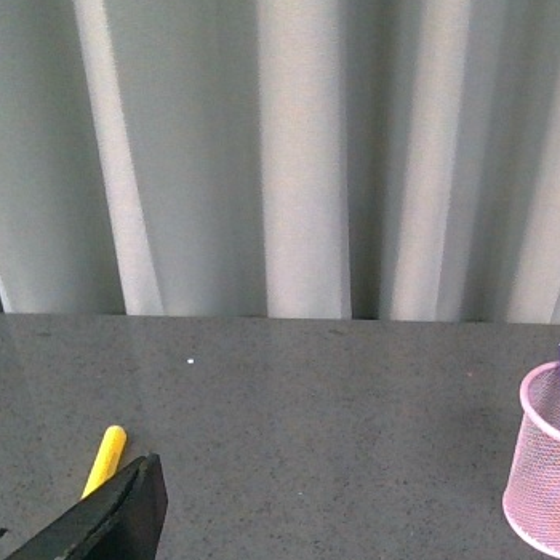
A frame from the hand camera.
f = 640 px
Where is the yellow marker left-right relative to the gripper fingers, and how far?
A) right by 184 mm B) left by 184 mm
B
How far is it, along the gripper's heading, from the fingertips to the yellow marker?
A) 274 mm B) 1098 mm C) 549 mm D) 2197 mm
A
